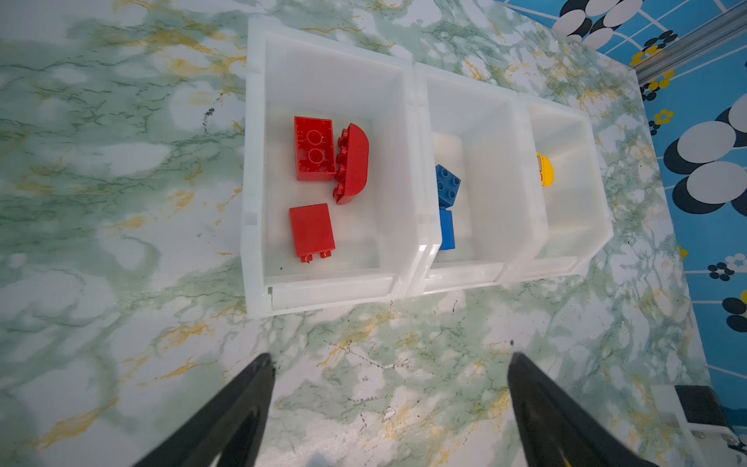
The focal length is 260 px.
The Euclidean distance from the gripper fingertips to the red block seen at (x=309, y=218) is 15.0 cm.
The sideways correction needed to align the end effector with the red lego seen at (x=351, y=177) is 3.0 cm left.
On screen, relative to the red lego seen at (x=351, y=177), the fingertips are lower.
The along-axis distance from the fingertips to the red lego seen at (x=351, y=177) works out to 15.4 cm.
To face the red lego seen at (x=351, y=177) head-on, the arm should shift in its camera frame up.
